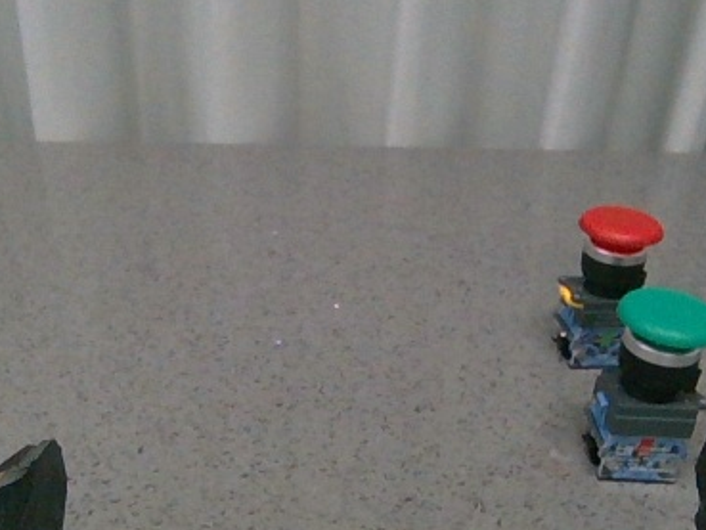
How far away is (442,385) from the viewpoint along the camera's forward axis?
37.4cm

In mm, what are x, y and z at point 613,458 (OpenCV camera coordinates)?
(106, 79, 316)

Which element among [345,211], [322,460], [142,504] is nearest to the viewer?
[142,504]

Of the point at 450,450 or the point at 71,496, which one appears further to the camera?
the point at 450,450

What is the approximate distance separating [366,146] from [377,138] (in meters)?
0.013

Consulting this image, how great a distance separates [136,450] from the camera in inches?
12.59

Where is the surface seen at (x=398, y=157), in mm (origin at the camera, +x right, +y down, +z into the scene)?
(39, -94, 682)

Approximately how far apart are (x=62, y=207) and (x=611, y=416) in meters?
0.413

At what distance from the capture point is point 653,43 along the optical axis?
2.273ft

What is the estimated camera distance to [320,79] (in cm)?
68.8

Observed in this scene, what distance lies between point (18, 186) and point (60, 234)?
0.346 feet

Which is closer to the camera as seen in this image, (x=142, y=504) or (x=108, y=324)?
(x=142, y=504)

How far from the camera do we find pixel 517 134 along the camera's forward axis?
71.2 cm

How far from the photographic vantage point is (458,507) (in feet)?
0.987

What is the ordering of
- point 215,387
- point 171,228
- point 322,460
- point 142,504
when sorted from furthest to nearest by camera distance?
point 171,228 → point 215,387 → point 322,460 → point 142,504

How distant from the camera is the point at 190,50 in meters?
0.663

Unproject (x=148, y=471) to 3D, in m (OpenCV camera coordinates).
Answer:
(-0.085, 0.086, 0.308)

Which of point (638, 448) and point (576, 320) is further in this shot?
point (576, 320)

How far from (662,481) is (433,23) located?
0.447 metres

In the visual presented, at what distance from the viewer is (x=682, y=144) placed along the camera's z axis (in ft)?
2.350

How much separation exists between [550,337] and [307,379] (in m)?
0.137

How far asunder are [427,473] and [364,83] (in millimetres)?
441

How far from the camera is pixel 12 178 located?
1.973 feet
